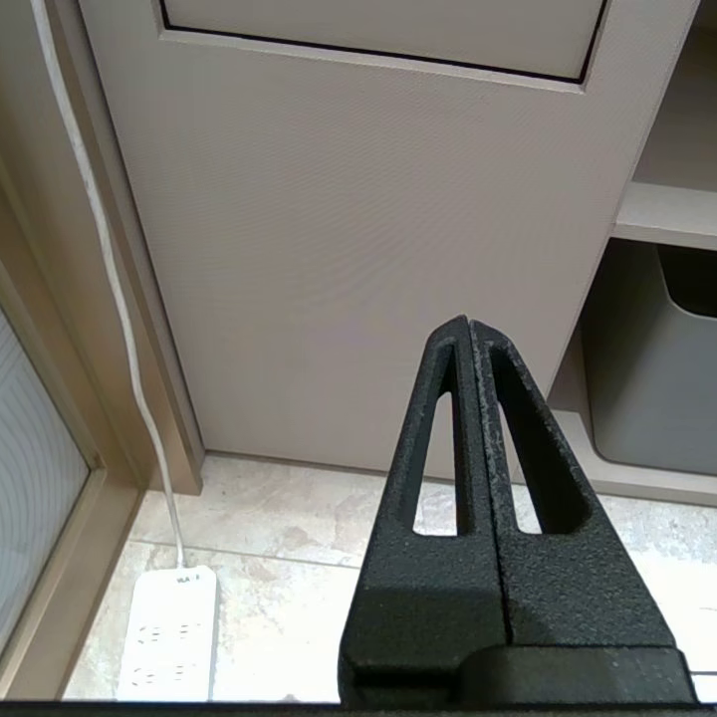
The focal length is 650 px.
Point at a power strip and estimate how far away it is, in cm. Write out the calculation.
Location: (170, 638)
Edges: (127, 629), (215, 639)
Apparent span = √((215 − 127)² + (639 − 629)²) = 89 px
Real span ≈ 9.4 cm
Distance = focal length × real span / apparent span = 650 × 9.4 / 89 = 68.7 cm
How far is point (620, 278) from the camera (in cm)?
77.6
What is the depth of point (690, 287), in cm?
93.9
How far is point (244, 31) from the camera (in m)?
0.449
